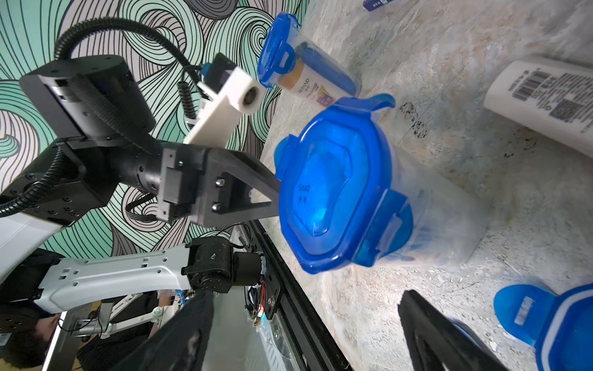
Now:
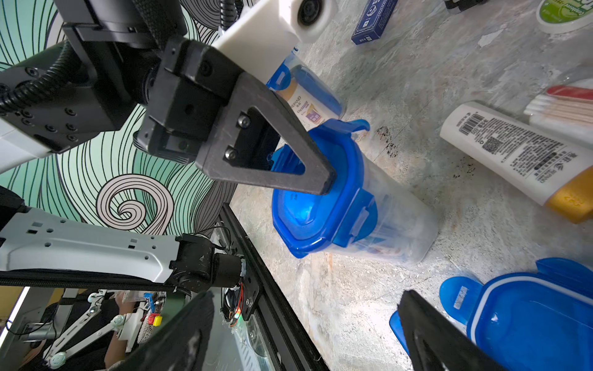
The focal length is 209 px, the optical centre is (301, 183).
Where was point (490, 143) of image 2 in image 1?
[562, 108]
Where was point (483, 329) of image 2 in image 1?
[560, 354]
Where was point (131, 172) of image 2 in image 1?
hidden
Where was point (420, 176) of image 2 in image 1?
[458, 158]
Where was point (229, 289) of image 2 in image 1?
[251, 287]
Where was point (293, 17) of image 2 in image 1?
moved
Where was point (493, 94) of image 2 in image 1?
[558, 43]
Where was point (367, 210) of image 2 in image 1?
[399, 216]
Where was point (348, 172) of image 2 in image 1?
[369, 167]
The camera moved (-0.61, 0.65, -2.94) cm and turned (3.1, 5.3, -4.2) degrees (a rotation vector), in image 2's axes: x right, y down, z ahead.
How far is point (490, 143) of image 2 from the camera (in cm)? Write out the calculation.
In image 1: (562, 108)
Lens distortion: small
Corrected for the turn = (562, 108) rotated by (-3.1, -5.3, 4.2) degrees = (518, 144)
Parallax in x = 518 − 490 = 28 px
Pixels from centre = 518 − 301 = 217 px
Depth = (focal length × move right − pixels from centre × move ahead) ÷ parallax = (209 × (-0.61) − 217 × (-2.94)) ÷ 28 = (-127.49 − (-637.98)) ÷ 28 = 510.49 ÷ 28 = 18.2 cm
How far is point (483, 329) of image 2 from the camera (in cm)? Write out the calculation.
In image 1: (560, 354)
Lens distortion: small, but non-square pixels can throw off triangulation
Depth by eye ≈ 15.7 cm
